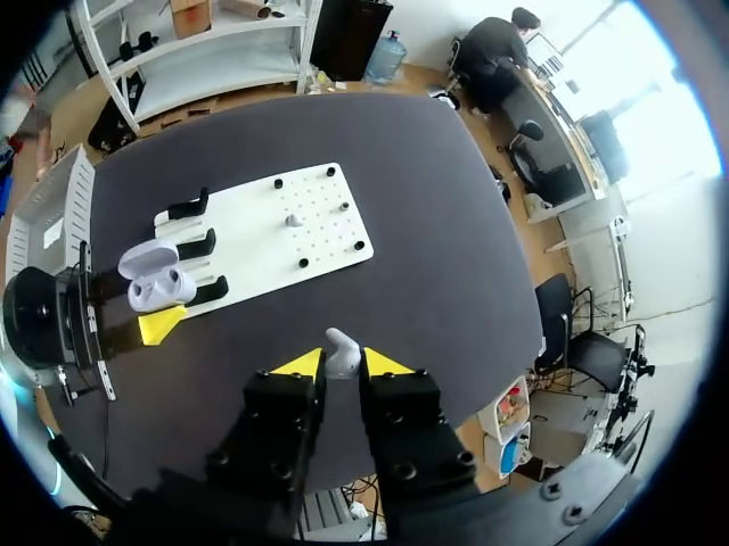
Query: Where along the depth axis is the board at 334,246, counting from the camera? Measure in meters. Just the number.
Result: 0.326
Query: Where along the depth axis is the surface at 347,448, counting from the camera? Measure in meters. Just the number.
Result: 0.277
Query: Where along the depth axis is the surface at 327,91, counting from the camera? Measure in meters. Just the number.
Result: 1.278
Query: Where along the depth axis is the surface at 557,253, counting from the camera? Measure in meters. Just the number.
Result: 1.632
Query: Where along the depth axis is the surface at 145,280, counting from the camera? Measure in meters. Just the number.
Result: 0.116
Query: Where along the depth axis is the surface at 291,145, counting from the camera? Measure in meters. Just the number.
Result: 0.345
